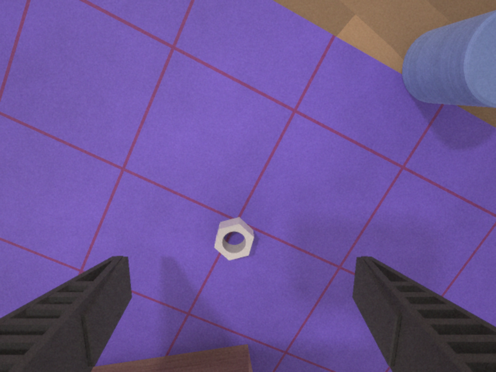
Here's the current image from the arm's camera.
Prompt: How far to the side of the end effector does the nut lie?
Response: Left by 0.4 cm

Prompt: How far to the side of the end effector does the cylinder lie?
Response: Right by 6.7 cm

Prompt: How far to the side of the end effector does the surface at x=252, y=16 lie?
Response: Right by 0.4 cm

